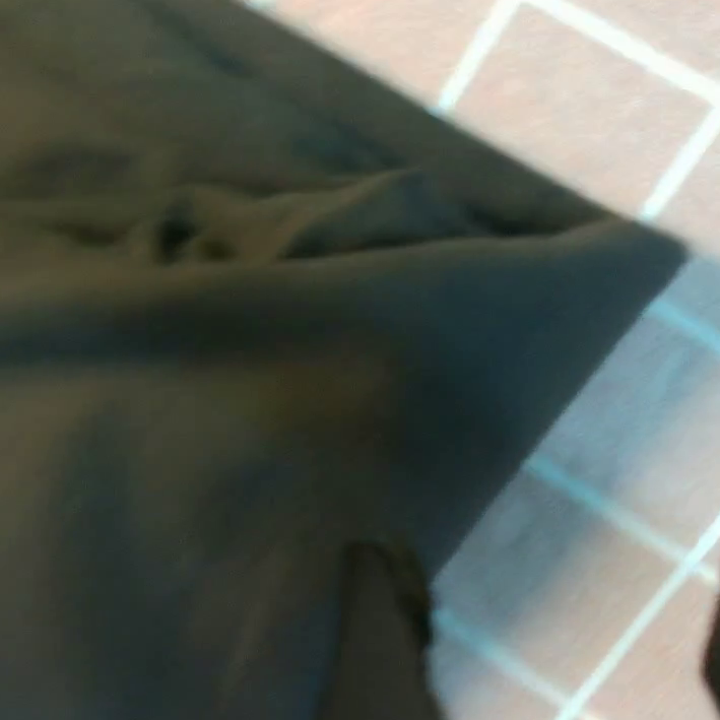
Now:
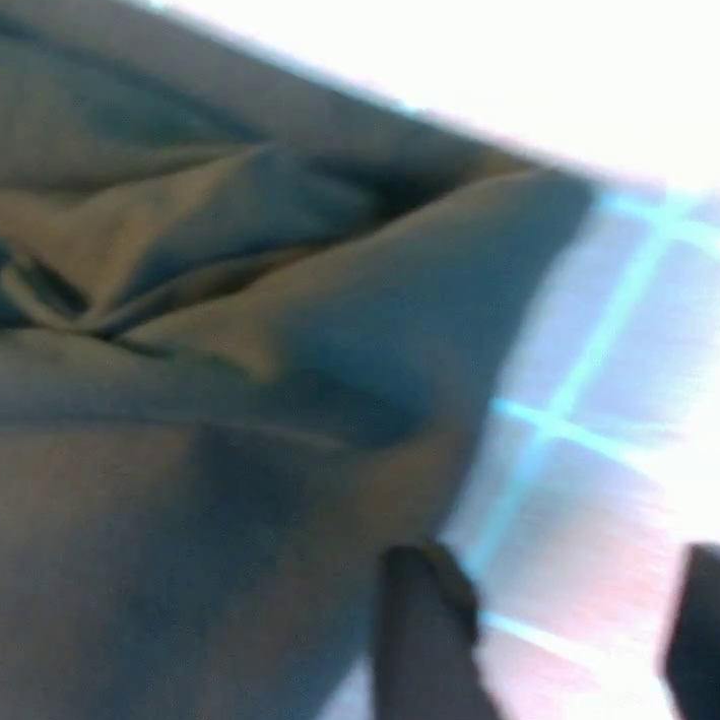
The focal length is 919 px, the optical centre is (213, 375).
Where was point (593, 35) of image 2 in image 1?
out of view
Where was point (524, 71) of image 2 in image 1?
out of view
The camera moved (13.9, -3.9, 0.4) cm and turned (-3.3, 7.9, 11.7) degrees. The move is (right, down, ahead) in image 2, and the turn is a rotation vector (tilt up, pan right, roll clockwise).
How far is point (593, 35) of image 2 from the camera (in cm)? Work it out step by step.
In image 1: out of view, so can't triangulate
Depth by eye: about 16.7 cm
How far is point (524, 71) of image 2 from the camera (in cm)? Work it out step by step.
In image 1: out of view, so can't triangulate
Depth by eye: about 17.0 cm
